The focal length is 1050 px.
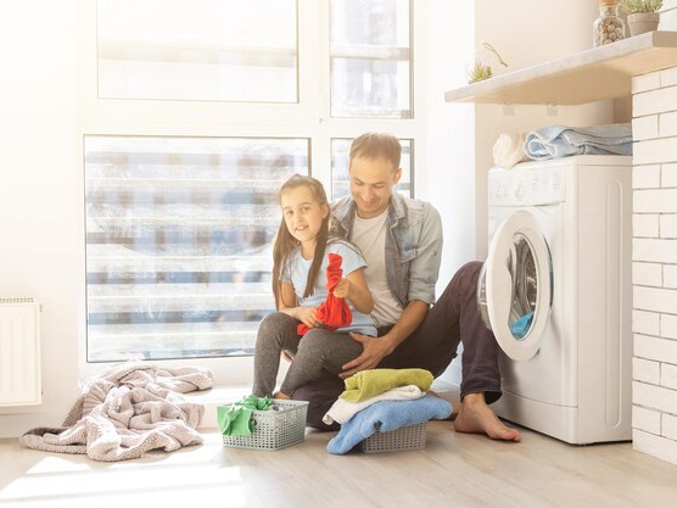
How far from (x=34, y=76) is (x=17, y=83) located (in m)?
0.05

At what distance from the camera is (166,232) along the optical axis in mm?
3751

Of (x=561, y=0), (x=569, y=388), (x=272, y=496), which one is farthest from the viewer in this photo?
(x=561, y=0)

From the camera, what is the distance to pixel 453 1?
3717 mm

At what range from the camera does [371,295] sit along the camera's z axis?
3.30m

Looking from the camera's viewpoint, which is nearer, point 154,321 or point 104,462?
point 104,462

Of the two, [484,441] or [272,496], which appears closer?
[272,496]

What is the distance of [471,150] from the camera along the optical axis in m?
3.56

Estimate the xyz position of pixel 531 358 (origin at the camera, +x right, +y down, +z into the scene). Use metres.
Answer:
(0.56, 0.30, 3.03)

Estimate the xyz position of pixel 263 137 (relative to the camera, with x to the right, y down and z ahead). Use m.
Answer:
(-0.27, -0.42, 3.79)

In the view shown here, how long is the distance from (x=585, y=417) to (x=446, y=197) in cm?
115

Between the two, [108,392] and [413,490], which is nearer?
[413,490]

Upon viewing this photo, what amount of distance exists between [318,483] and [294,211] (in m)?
0.96

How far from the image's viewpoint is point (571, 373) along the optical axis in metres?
2.86

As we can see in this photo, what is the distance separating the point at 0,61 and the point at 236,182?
0.98 meters

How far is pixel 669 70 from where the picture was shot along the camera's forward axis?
268cm

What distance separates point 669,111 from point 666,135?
0.20 feet

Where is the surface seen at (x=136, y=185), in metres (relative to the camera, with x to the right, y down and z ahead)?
(-0.71, -0.24, 3.71)

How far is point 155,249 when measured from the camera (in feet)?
12.3

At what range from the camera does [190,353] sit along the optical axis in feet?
12.4

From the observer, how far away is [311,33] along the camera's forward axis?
3.83m

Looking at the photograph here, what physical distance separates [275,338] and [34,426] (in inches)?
30.1

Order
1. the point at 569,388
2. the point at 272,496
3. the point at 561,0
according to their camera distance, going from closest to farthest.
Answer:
the point at 272,496 < the point at 569,388 < the point at 561,0
